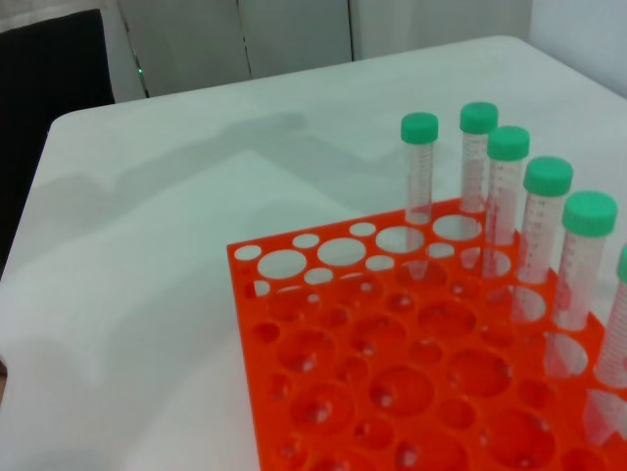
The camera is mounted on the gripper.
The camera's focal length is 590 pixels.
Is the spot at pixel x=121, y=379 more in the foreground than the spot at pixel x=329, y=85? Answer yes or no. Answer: Yes
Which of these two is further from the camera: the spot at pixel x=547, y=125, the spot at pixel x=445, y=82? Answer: The spot at pixel x=445, y=82
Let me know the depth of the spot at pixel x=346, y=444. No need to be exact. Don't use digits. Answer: Ten inches
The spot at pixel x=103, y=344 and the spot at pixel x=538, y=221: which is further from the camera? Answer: The spot at pixel x=103, y=344
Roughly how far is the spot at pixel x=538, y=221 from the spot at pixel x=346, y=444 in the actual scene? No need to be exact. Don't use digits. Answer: Five inches
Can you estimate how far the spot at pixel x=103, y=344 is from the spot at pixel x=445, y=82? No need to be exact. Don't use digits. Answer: Nineteen inches
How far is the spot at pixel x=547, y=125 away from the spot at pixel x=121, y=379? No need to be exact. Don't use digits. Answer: Eighteen inches
